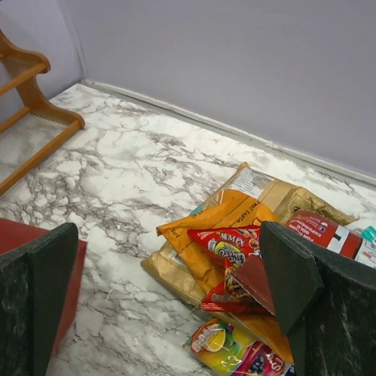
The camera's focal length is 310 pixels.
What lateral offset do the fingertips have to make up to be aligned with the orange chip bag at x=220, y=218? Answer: Roughly 6.1 cm to the right for the orange chip bag at x=220, y=218.
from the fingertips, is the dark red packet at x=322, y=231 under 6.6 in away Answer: No
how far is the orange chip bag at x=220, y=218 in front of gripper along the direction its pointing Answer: 15.7 cm ahead.
